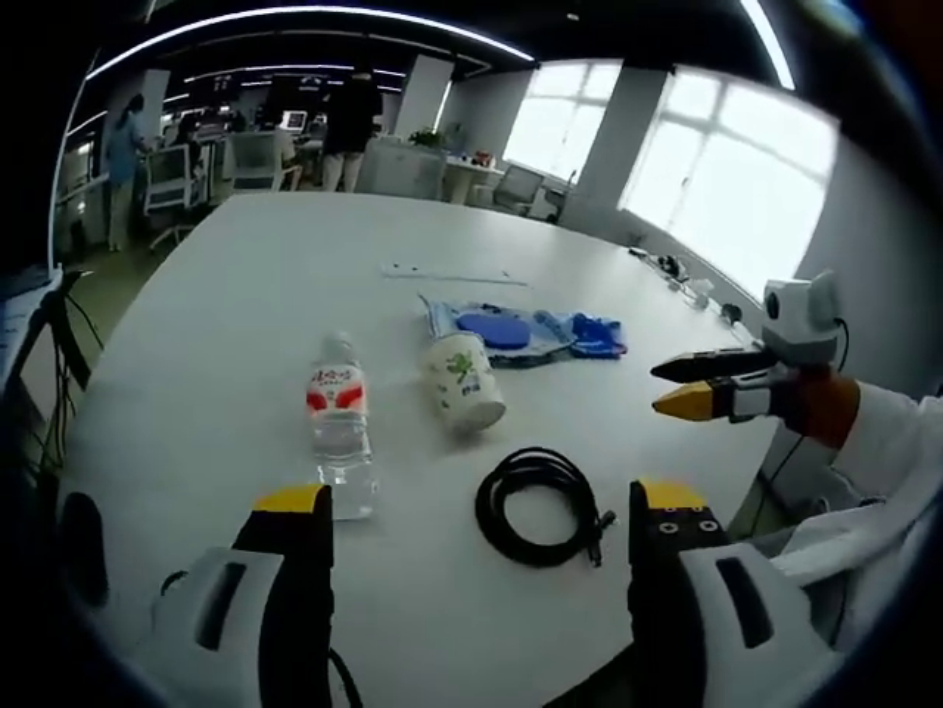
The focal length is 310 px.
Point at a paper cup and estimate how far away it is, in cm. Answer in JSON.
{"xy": [464, 379], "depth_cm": 27.0}
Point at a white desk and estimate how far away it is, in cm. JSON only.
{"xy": [221, 325], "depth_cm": 28.5}
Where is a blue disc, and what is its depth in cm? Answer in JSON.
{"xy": [501, 328], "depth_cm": 43.2}
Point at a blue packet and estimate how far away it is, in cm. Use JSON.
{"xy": [597, 335], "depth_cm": 50.9}
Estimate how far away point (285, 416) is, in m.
0.24
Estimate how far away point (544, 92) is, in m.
3.13
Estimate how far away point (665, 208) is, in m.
2.15
